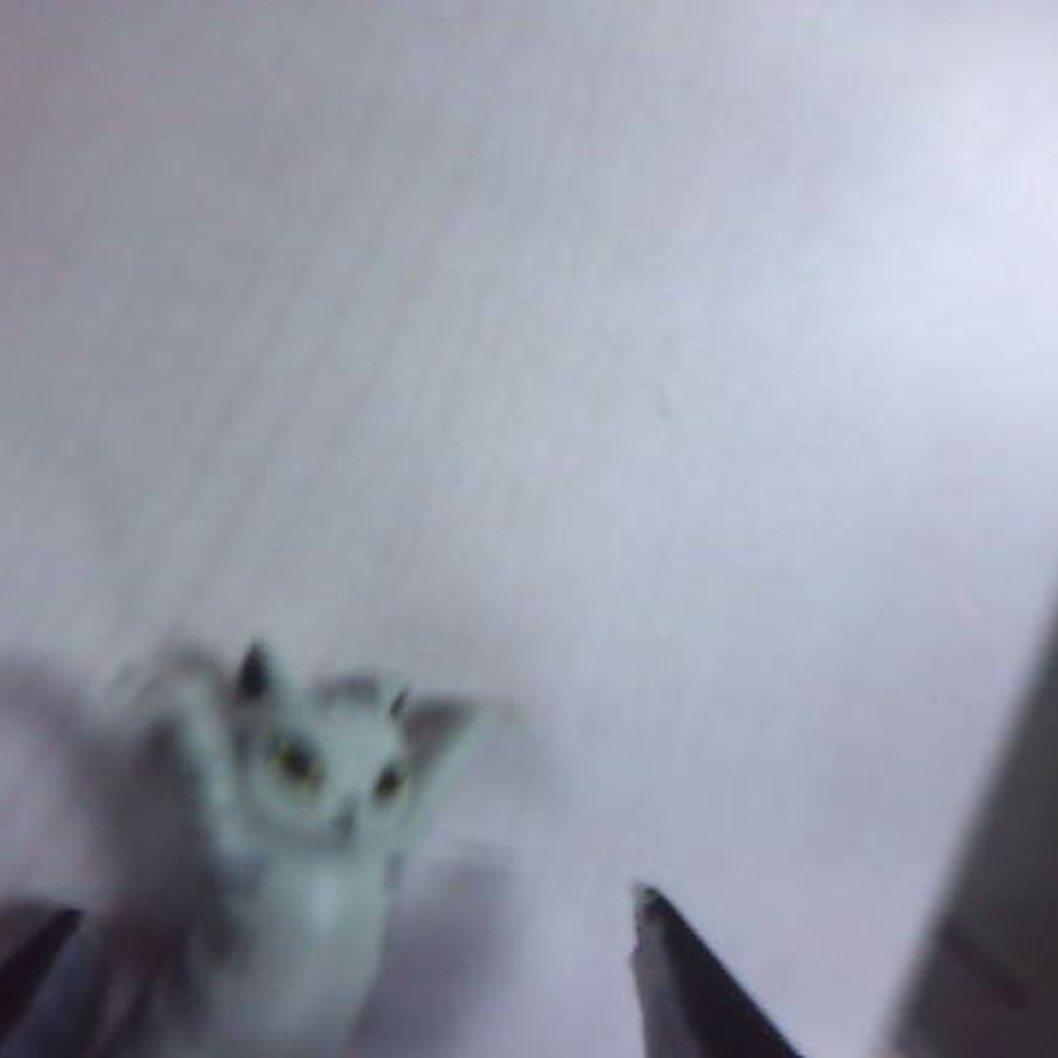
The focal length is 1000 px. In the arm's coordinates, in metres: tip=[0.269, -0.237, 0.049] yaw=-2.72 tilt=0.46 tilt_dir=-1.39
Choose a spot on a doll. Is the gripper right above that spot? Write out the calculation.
Doll: at (300, 849)
Going straight down, the gripper lands at: (362, 903)
Gap right in the picture ≈ -0.006 m
Gap up in the picture ≈ 0.006 m
Picture right, in the arm's axes = (cos(yaw), sin(yaw)) = (cos(-2.72), sin(-2.72)) = (-0.912, -0.409)
Picture up, in the arm's axes = (-sin(yaw), cos(yaw)) = (0.409, -0.912)
Move = gap right · picture right + gap up · picture up = -0.006 · (-0.912, -0.409) + 0.006 · (0.409, -0.912) = (0.008, -0.003) m
Goal = tip + move = (0.269, -0.237) + (0.008, -0.003) = (0.277, -0.240) m
Distance to move = √(0.008² + (-0.003)²) = 0.009 m
Lined up (within 0.02 m)? 0.009 < 0.02, so yes
